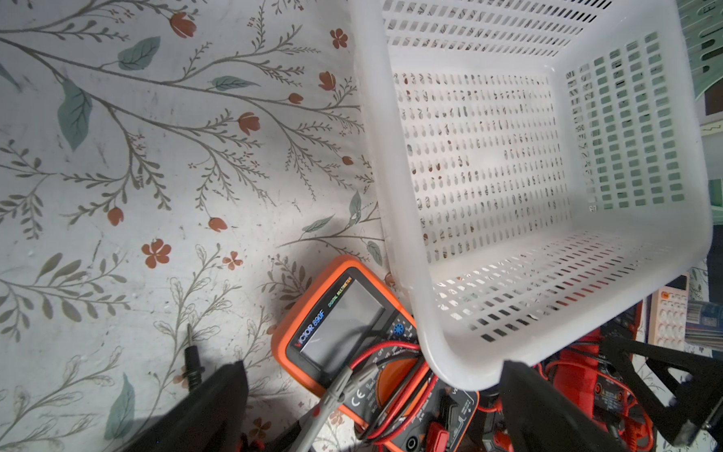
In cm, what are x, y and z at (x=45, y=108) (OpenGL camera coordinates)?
(-18.7, 6.5, -16.7)

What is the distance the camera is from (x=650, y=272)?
8.36 inches

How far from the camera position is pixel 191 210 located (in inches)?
7.52

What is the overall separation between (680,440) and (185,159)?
1.340ft

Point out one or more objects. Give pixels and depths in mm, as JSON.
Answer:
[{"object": "orange multimeter", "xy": [347, 337], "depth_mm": 186}, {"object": "white perforated basket", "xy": [507, 169], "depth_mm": 297}]

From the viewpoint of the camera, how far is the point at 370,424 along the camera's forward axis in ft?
0.587

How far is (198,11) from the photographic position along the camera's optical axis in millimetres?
199

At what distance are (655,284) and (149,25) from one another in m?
0.417

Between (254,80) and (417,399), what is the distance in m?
0.248

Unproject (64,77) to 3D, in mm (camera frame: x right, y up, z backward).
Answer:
(-181, 85, -171)

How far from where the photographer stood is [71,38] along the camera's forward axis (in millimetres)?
173

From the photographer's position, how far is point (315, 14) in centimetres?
23.0

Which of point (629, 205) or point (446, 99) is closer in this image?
point (446, 99)

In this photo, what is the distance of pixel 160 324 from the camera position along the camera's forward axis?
182 mm

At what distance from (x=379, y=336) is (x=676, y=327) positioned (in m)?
0.504

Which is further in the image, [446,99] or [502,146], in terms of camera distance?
[502,146]

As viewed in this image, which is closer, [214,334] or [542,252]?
[214,334]

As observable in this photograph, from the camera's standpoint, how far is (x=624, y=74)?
28.6cm
